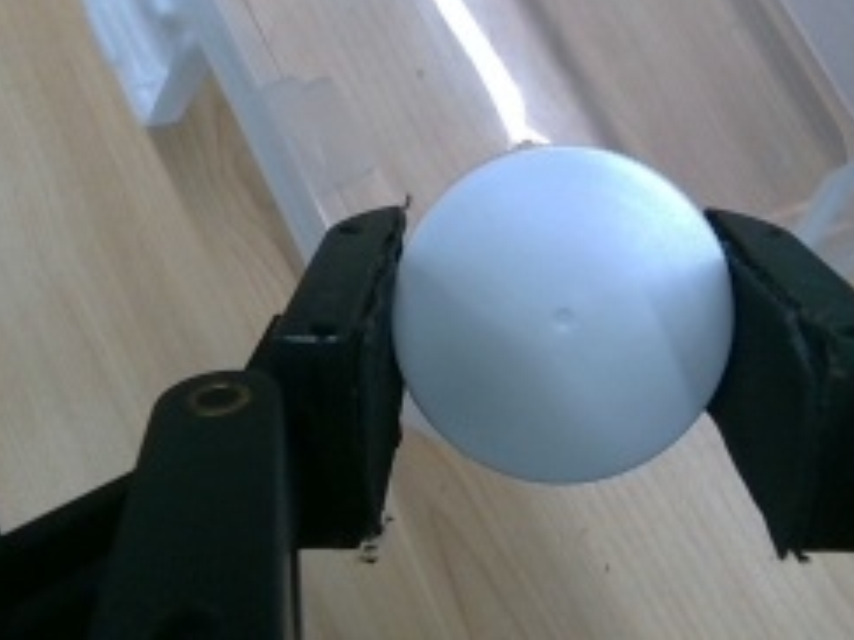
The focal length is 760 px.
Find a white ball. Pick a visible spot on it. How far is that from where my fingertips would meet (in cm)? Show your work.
Where the fingertips would meet: pixel (545, 264), depth ≈ 11.2 cm
White ball: pixel (561, 295), depth ≈ 8.6 cm
Ahead = object depth - fingertip depth = 8.6 - 11.2 = -2.6 cm
Right of the fingertips ≈ 0.0 cm
Down from the fingertips ≈ 0.2 cm
Distance = √(ahead² + right² + down²) = √((-2.6)² + 0.0² + 0.2²) = 2.6 cm
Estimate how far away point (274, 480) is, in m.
0.06
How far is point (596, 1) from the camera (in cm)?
29.4
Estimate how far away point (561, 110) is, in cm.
28.6
